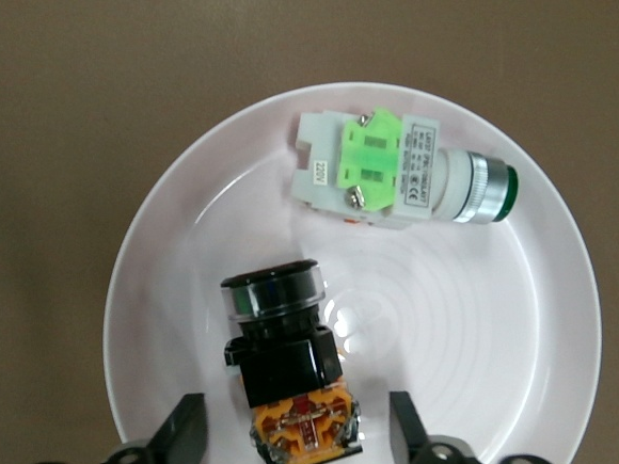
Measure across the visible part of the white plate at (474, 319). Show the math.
True size ≈ 18.2 cm
Edge pixels: (108, 297), (597, 297)
Size in the image = 597 − 108 = 489 px
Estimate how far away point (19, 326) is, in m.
0.146
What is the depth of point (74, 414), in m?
0.147
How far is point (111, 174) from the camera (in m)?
0.154
